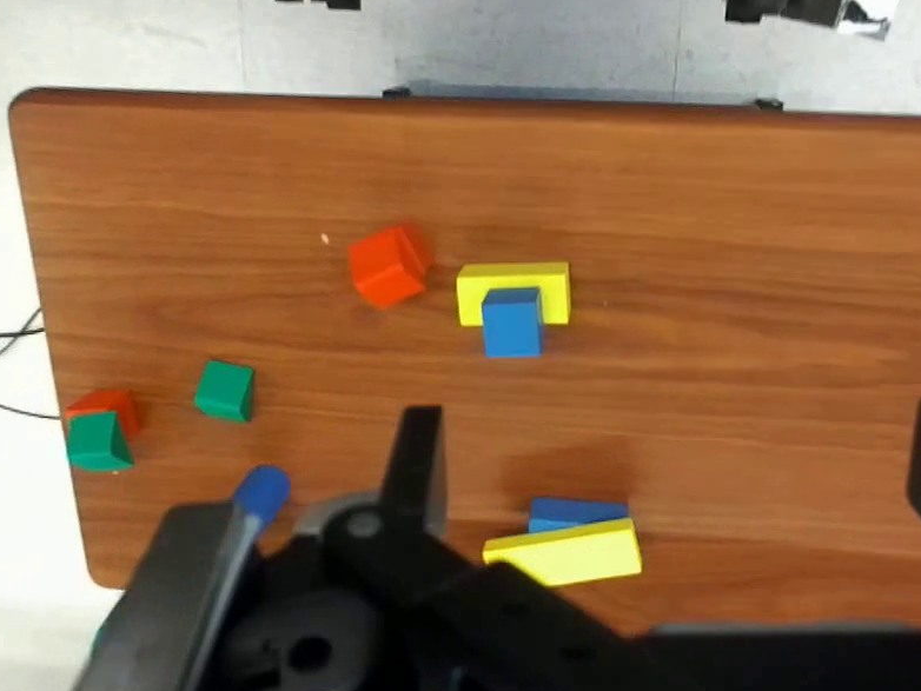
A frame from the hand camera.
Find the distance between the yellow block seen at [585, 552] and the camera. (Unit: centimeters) about 50 cm
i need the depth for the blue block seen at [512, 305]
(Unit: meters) about 0.44 m
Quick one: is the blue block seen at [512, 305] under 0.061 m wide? yep
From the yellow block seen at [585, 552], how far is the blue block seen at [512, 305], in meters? about 0.16 m
